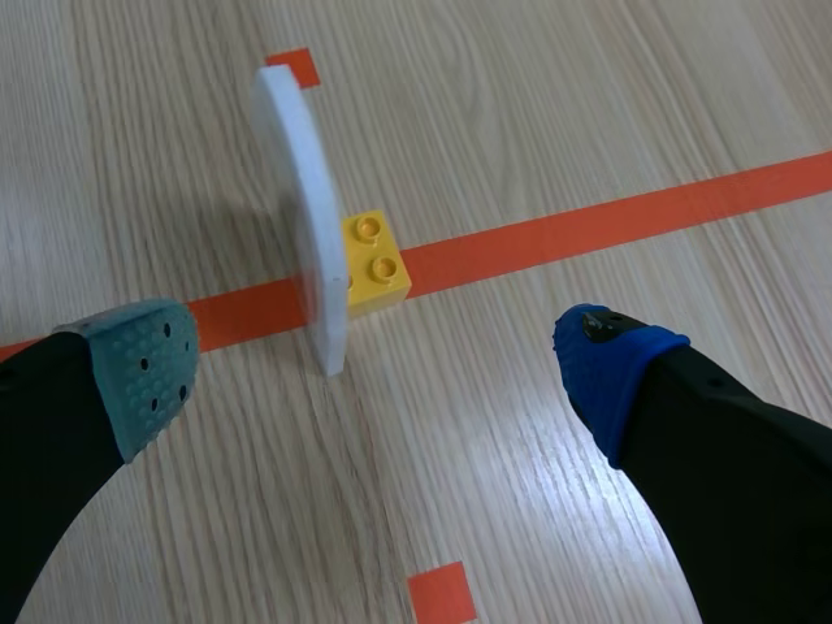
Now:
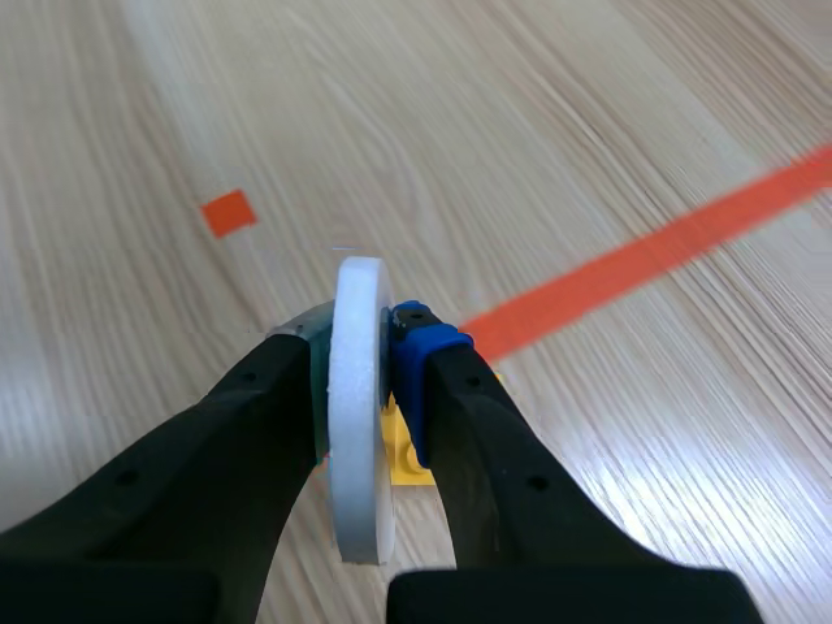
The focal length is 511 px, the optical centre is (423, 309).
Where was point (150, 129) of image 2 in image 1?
out of view
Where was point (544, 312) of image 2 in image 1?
[578, 233]
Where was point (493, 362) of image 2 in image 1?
[521, 267]
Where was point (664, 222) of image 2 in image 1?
[710, 177]
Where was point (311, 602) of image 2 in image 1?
[317, 442]
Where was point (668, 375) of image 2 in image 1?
[679, 315]
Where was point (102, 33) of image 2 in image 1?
out of view
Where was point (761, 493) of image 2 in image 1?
hidden
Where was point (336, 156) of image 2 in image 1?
[407, 38]
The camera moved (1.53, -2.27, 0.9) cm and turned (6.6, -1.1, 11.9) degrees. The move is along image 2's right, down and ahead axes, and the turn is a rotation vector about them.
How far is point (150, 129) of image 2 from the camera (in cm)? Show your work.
Same point in image 1: out of view, so can't triangulate
Estimated depth ≈ 24.1 cm
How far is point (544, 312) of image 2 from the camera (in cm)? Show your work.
Same point in image 1: (578, 233)
Lens distortion: small
Corrected for the turn = (578, 233) rotated by (-6.6, 1.1, -11.9) degrees = (574, 261)
Parallax in y = 261 - 312 = -51 px
Pixels from centre = 261 - 309 = -48 px
Depth = (focal length × move down - pixels from centre × move ahead) / parallax = (511 × (-2.27) - (-48) × 0.9) / (-51) = (-1159.97 - (-43.2)) / (-51) = -1116.77 / (-51) = 21.9 cm
